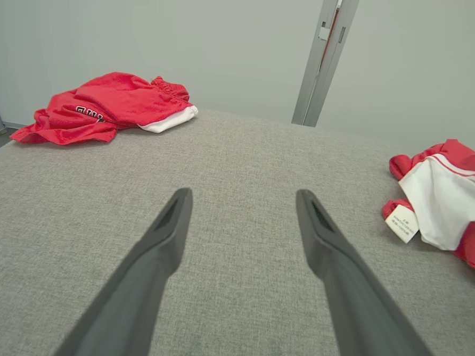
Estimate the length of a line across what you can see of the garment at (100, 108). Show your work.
True size: about 23.4 cm
Endpoints: (36, 121), (187, 92)
Size in pixels = sqrt((187 - 36)^2 + (121 - 92)^2) = 154 px
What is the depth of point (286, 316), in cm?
17.3
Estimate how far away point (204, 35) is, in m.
0.651
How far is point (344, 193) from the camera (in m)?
0.280
